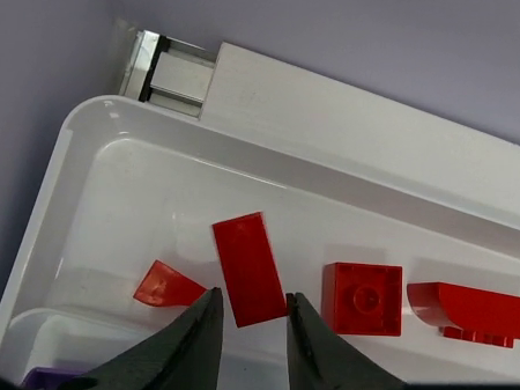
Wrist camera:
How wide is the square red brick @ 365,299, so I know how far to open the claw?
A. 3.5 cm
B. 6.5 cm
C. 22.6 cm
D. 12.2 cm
A
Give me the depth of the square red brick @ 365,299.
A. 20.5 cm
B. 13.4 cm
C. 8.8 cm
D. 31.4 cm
A
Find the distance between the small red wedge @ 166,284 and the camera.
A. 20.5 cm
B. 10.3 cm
A
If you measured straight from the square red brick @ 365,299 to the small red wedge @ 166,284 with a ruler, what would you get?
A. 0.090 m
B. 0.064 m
A
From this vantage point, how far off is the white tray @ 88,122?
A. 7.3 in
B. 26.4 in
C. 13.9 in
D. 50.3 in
A
